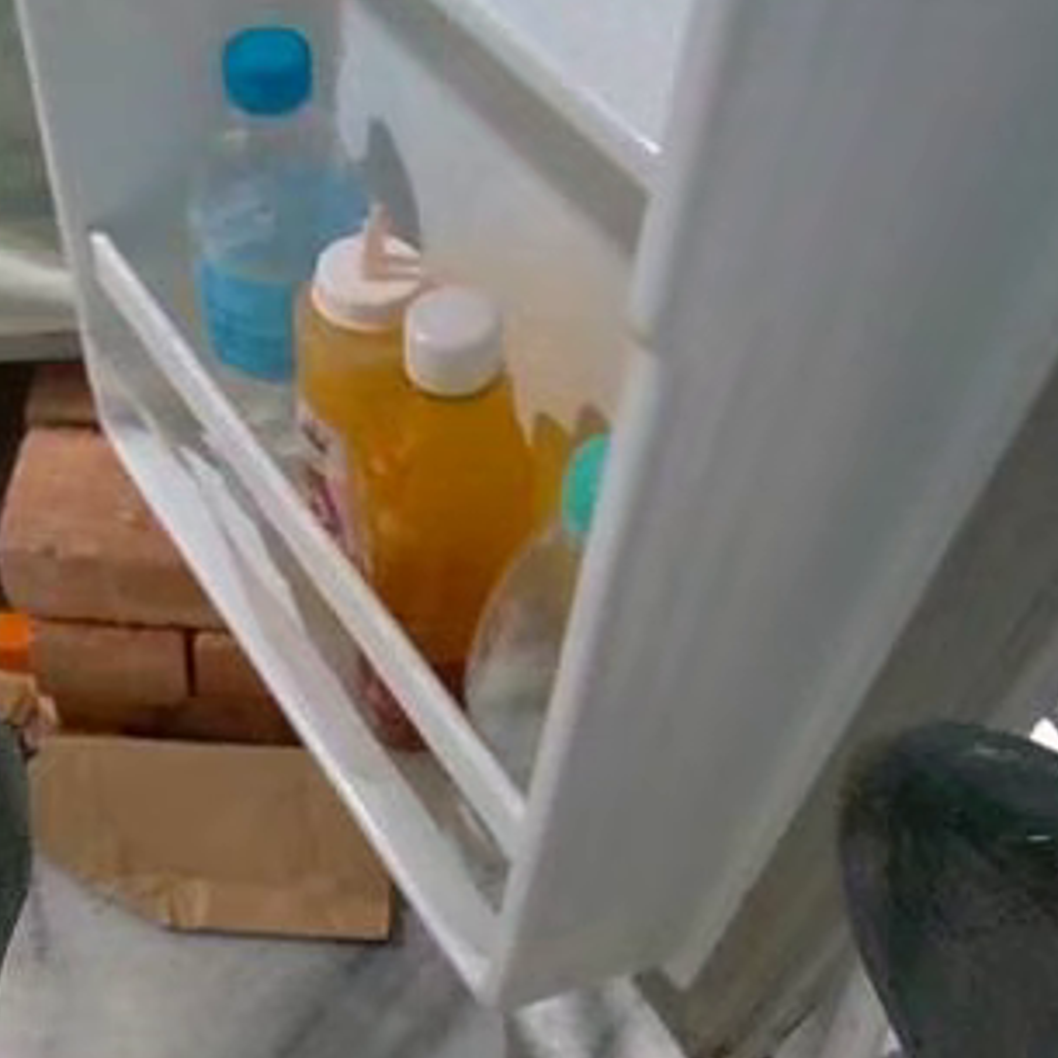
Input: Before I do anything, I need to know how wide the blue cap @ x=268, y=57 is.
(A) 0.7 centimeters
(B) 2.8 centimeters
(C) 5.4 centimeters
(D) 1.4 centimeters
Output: (B)
